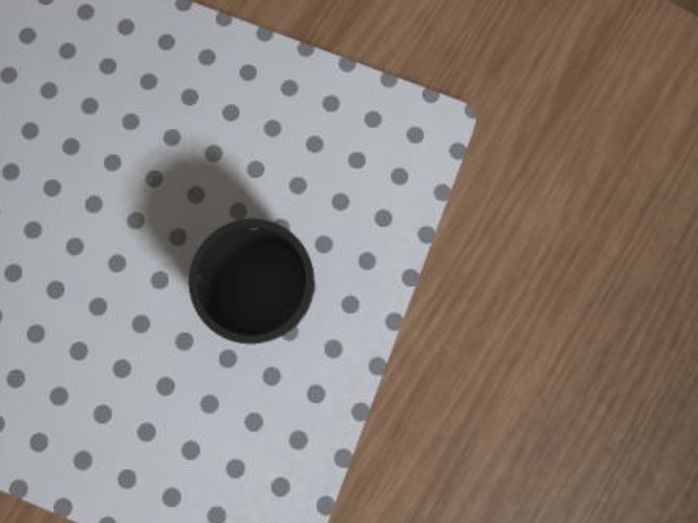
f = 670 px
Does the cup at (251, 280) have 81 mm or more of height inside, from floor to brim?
No.
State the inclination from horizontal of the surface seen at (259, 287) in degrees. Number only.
0
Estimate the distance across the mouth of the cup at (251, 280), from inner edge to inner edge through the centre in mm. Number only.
45
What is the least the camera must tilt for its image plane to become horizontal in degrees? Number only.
6
